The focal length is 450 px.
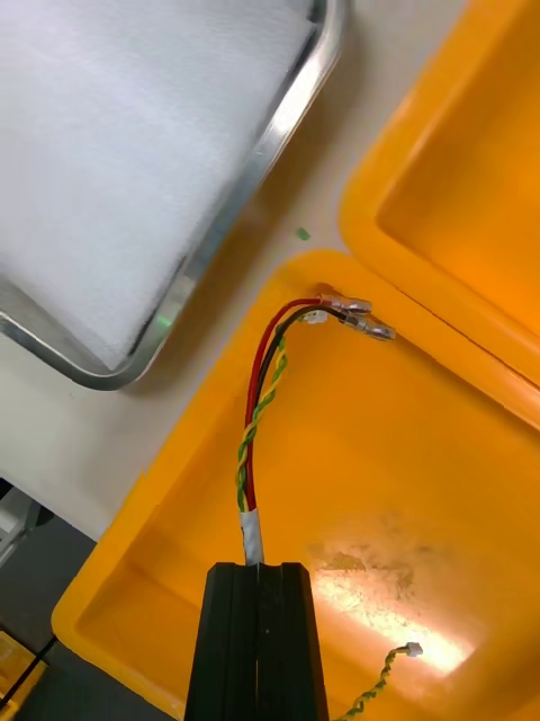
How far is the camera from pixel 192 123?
0.780 feet

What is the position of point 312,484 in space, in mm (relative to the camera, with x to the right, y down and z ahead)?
(35, 83, 297)

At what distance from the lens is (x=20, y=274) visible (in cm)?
28.5

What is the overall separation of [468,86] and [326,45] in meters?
0.071

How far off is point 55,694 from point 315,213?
1808 millimetres

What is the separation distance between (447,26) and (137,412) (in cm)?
28.2

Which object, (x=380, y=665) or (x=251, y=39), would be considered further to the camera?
(x=380, y=665)

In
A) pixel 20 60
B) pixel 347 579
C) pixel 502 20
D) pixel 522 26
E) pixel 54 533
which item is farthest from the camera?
pixel 54 533

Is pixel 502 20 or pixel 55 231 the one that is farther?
pixel 55 231

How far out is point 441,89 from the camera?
0.546 feet

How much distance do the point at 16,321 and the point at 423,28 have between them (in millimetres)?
274

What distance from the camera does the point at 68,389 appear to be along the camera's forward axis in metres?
0.312

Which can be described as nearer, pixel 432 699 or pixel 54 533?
pixel 432 699

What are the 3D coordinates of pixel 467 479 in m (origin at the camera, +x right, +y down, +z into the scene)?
(0.130, 0.075, 0.278)

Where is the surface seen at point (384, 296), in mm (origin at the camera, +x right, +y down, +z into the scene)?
(53, -27, 192)

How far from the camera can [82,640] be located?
28.4cm

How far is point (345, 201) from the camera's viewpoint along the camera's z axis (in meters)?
0.184

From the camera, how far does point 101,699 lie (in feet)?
4.630

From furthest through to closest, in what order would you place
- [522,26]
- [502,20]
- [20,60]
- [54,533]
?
[54,533] → [20,60] → [522,26] → [502,20]

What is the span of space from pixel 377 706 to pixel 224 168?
1.325ft

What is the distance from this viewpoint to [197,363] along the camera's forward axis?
0.949ft

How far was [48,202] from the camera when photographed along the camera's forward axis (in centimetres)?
26.7

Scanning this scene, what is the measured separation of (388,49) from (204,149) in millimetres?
106
